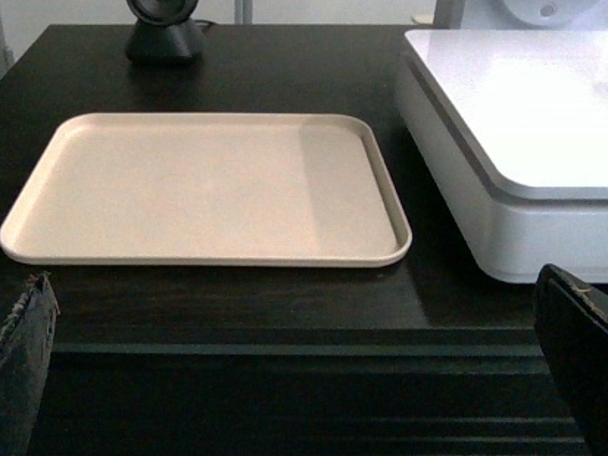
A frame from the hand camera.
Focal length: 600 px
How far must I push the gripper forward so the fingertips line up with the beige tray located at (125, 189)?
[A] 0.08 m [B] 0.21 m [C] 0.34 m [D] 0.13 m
C

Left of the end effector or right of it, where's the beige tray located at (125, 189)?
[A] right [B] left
B

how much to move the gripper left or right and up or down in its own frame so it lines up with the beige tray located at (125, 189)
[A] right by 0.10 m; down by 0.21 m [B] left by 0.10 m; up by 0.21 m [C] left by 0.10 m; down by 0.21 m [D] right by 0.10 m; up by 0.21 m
C

